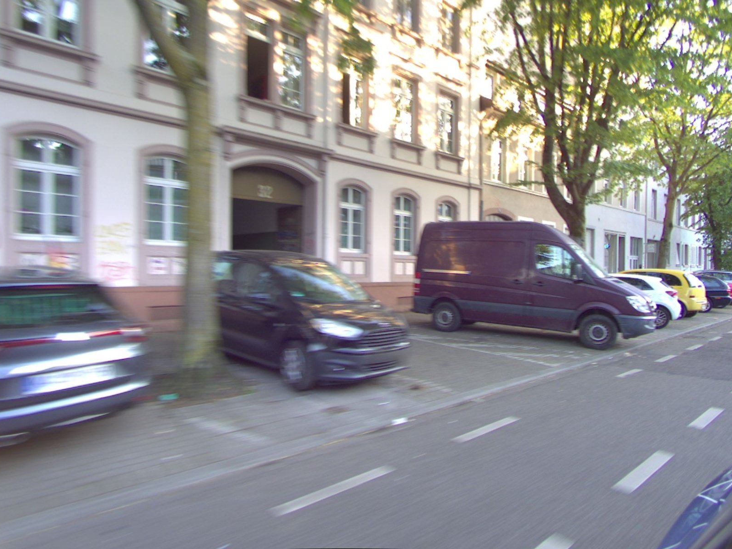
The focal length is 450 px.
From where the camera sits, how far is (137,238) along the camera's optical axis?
9.26 m

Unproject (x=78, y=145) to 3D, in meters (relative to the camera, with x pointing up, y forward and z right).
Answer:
(2.45, 8.68, -5.67)

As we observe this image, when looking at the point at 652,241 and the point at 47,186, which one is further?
the point at 652,241

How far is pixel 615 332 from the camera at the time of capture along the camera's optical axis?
9229 millimetres

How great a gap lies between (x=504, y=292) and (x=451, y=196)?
679 cm

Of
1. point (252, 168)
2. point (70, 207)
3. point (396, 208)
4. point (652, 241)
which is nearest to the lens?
point (70, 207)

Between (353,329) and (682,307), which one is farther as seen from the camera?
(682,307)

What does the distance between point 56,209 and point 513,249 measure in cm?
964

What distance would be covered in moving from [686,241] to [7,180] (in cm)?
4234

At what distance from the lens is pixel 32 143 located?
857cm

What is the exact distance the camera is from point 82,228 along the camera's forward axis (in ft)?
28.2

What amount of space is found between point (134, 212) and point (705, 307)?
20232 mm

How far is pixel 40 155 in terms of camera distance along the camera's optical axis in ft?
28.4

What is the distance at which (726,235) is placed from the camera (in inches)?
959

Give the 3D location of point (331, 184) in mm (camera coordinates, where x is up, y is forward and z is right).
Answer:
(2422, 12657, -964)

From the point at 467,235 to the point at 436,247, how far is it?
80 centimetres

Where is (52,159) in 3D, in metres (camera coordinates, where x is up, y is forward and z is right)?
(2.09, 8.35, -5.95)

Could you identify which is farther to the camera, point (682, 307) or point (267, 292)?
point (682, 307)

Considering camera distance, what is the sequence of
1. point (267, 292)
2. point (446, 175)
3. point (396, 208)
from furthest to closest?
point (446, 175) > point (396, 208) > point (267, 292)

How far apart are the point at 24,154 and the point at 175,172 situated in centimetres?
286

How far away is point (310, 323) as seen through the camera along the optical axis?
5.45 metres

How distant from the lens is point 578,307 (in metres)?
9.54

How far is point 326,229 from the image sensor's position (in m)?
12.5
